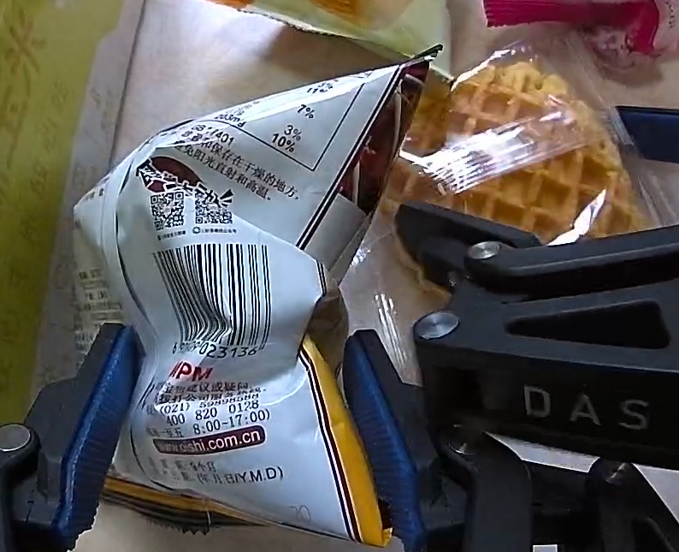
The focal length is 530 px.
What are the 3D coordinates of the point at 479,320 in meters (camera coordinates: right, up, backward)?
(0.022, -0.007, -0.081)

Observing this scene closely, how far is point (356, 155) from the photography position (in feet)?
0.353

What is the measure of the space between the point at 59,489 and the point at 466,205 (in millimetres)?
113

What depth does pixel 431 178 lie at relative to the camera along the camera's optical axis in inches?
5.38

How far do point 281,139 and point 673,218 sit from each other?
138 mm

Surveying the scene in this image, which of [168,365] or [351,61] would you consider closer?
[168,365]

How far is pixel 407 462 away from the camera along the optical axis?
7.6 centimetres

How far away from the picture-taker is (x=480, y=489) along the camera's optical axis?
0.070 metres

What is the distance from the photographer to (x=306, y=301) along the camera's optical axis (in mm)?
101

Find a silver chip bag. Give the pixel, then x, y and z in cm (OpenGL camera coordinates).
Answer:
(242,283), at (-1.9, -0.2, -10.0)

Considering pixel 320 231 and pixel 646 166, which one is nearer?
pixel 320 231

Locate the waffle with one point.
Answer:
[524,172]

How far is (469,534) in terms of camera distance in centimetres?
6.3

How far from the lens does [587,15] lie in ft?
0.550

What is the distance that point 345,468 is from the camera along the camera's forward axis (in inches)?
3.53

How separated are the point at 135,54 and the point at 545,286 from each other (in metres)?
0.177

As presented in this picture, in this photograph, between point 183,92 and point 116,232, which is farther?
point 183,92

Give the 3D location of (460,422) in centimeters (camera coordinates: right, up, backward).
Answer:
(2.0, -2.4, -8.1)

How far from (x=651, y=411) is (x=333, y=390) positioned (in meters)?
0.058
